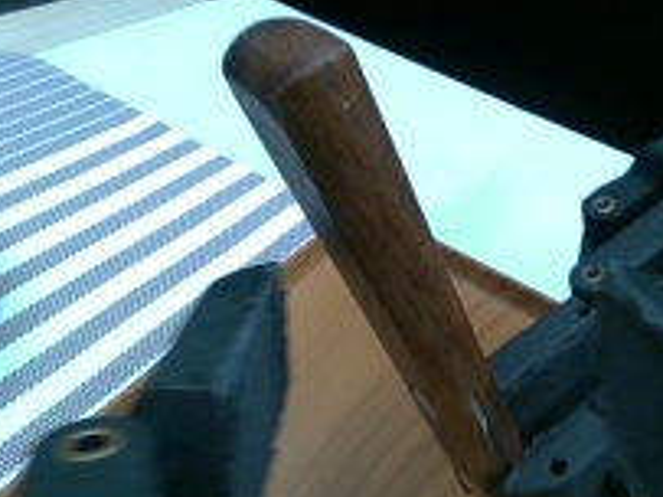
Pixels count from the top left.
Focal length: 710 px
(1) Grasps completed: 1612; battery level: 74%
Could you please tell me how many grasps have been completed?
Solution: 1612 grasps have been completed.
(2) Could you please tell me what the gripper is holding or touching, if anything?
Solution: A brown wooden handle is between the gripper's dark jaws, though it isn't clear whether they are holding it firmly.
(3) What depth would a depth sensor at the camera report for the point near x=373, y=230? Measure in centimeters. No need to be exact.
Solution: Roughly 10 centimeters from the viewpoint.
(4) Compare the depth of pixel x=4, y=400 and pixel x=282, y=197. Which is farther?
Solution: Pixel x=282, y=197 is further away.
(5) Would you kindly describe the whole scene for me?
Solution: A brown wooden handle rises at a slant through the middle of the view, with dark gripper parts on both sides. Beneath it is a wooden surface with a raised edge, and a striped mat or cloth lies to the left. Behind them is a pale tabletop, with a very dark area beyond it.
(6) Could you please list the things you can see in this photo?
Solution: I can see a brown wooden handle, dark gripper parts, a striped mat or cloth, a wooden surface that looks like a tray, and a pale tabletop.
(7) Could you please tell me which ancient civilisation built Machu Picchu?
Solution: Machu Picchu was built by the Inca civilisation.
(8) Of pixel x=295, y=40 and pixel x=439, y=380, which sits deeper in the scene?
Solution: The farther one is pixel x=439, y=380.
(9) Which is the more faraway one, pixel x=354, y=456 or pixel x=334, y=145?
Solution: Pixel x=354, y=456, it's more distant.
